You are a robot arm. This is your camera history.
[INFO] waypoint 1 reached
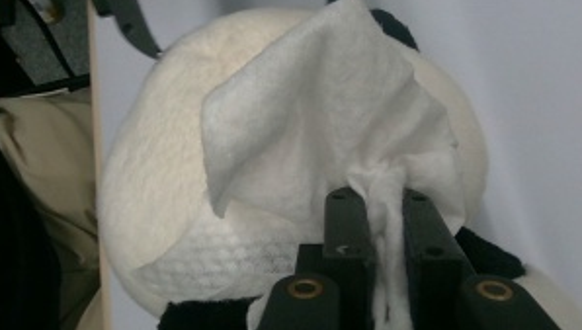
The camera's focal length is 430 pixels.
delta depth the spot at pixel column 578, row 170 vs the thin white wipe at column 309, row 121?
107 millimeters
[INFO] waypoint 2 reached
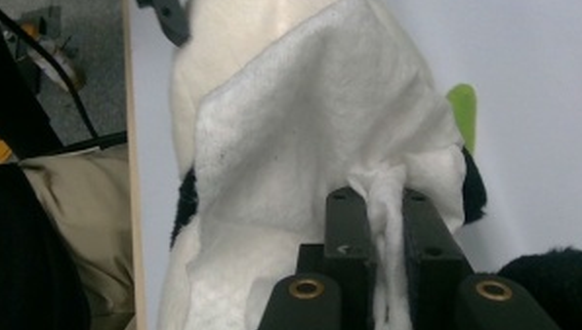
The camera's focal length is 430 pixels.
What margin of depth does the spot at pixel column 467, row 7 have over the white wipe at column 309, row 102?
217 millimeters
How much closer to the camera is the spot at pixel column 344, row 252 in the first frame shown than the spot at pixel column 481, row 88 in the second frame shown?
207 millimeters
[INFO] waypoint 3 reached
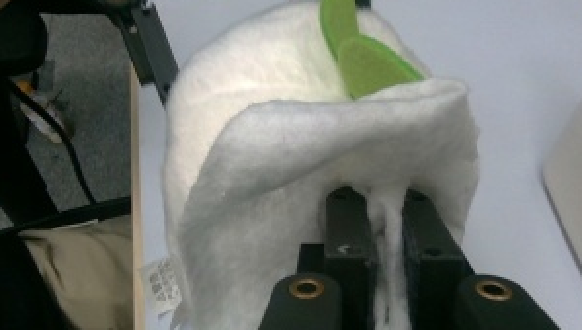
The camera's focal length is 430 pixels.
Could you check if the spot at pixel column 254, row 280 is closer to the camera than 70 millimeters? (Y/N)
N
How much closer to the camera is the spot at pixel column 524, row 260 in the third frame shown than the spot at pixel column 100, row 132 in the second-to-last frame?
882 millimeters
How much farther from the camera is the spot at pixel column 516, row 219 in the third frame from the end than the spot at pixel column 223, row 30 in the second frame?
42 millimeters
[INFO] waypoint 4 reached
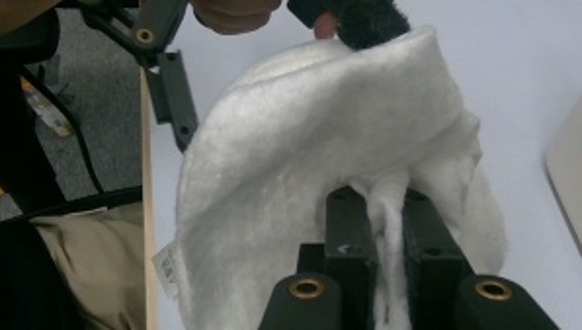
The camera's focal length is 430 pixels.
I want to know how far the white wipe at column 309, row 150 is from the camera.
97 millimeters
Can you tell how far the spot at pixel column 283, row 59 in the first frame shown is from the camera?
97 millimeters
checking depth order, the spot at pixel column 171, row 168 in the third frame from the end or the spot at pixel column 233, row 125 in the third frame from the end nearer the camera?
The spot at pixel column 233, row 125 in the third frame from the end
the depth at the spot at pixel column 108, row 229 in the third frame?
449 millimeters
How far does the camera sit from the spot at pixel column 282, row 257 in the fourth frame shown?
110 millimeters
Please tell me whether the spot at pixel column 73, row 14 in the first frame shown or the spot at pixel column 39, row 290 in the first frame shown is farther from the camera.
The spot at pixel column 73, row 14 in the first frame shown
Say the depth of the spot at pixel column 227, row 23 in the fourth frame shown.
232 millimeters
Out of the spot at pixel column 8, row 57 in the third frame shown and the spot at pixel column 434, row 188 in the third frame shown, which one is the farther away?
The spot at pixel column 8, row 57 in the third frame shown
